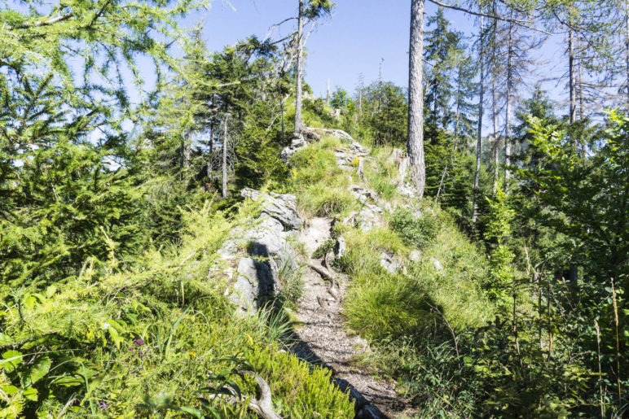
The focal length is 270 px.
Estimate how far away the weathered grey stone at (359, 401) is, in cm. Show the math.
Edge pixels: (349, 388), (363, 407)
True size: about 26.3 cm
Size in pixels = sqrt((363 - 349)^2 + (407 - 388)^2) = 24 px
Depth = focal length * true size / size in pixels = 270 * 26.3 / 24 = 295.9 cm
